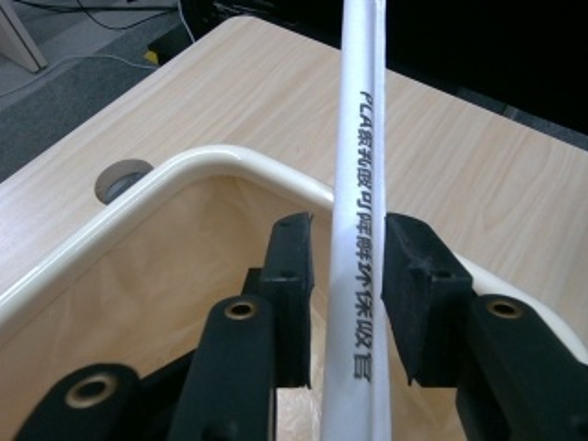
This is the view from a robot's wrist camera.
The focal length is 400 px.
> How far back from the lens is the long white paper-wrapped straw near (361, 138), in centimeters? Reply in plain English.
From where the picture was taken, the long white paper-wrapped straw near (361, 138) is about 12.5 centimeters away.
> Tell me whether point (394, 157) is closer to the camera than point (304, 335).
No
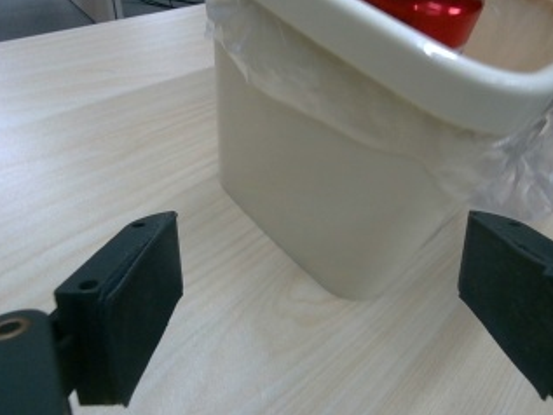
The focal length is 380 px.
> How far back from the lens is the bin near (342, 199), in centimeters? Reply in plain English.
From where the picture was taken, the bin near (342, 199) is about 17.2 centimeters away.
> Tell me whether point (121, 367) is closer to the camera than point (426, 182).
Yes
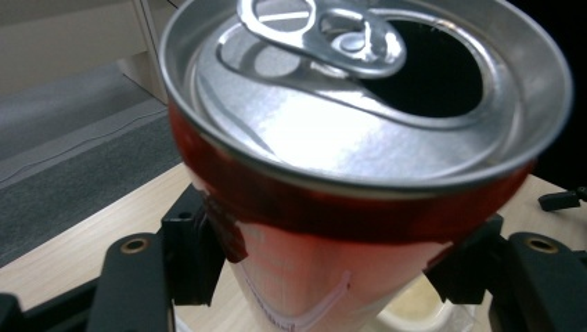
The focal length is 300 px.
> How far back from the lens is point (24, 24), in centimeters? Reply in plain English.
From where the picture was taken, point (24, 24) is about 115.2 centimeters away.
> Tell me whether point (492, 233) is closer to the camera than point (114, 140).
Yes
